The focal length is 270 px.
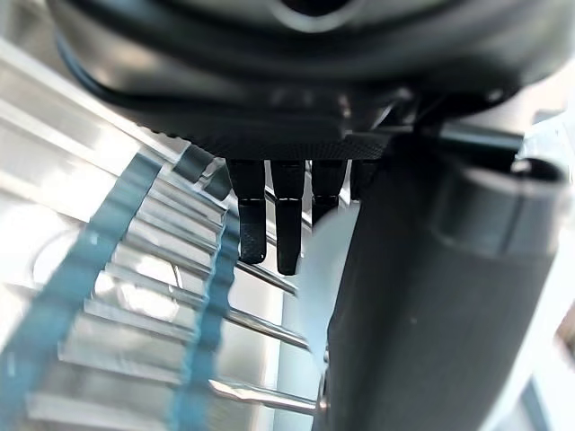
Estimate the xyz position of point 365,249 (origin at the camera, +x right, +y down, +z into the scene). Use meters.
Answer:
(0.015, 0.004, 0.061)

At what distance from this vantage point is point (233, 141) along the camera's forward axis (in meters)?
0.063

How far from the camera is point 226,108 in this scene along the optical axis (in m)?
0.050

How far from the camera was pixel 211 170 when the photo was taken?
0.143 meters

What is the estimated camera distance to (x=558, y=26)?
0.120 ft

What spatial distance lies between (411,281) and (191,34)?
2.09 inches

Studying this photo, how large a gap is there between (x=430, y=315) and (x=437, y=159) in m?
0.027

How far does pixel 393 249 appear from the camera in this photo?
2.04 inches

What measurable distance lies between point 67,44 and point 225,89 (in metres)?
0.026

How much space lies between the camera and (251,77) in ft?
0.146

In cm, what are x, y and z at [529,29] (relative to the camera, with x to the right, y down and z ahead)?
(3.3, -2.8, 3.7)

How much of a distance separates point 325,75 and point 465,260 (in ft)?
0.122

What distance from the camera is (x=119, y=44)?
0.139 feet

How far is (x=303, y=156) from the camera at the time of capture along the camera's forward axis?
0.244 feet

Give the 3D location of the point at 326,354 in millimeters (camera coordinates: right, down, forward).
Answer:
(9, 39, 86)

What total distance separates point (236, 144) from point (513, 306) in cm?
6.4

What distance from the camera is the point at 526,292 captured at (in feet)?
0.143
